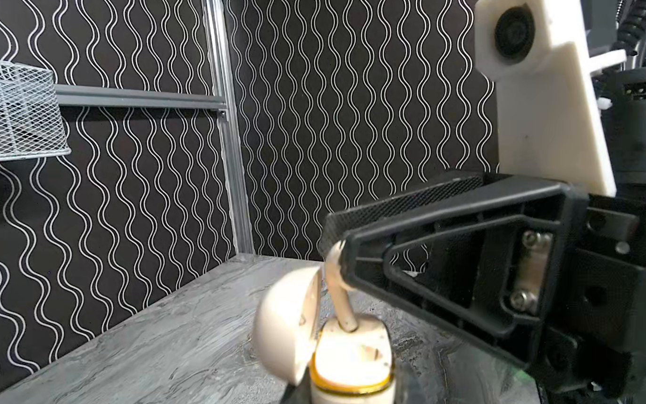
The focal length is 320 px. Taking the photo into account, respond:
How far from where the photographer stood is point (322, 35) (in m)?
0.741

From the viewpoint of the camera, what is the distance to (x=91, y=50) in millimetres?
639

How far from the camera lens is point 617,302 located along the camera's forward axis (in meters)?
0.092

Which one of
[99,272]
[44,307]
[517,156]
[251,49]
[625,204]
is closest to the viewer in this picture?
[625,204]

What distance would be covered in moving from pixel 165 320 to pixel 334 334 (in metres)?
0.648

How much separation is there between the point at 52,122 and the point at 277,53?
1.608 ft

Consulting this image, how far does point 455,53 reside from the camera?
615mm

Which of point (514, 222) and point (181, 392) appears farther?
point (181, 392)

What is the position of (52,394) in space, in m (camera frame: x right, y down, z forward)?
(-0.368, 0.250, 0.483)

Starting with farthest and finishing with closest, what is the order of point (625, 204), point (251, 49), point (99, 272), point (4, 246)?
point (251, 49) → point (99, 272) → point (4, 246) → point (625, 204)

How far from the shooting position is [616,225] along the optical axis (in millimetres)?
100

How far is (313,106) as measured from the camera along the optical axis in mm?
795

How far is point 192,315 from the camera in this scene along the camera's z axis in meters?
0.645

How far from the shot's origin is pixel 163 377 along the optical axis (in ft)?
1.595

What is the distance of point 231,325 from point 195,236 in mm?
327

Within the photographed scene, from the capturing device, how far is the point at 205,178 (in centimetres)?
87.6

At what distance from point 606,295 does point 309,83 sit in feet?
2.504

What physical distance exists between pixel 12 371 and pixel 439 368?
65.3 cm

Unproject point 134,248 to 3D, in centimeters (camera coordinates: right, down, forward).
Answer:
(-39.0, 9.3, 71.7)

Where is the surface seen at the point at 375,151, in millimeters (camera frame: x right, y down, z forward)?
(129, -112, 741)

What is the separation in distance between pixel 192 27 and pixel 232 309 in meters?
0.645

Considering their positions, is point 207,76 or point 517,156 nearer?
point 517,156

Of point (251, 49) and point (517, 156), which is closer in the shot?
point (517, 156)
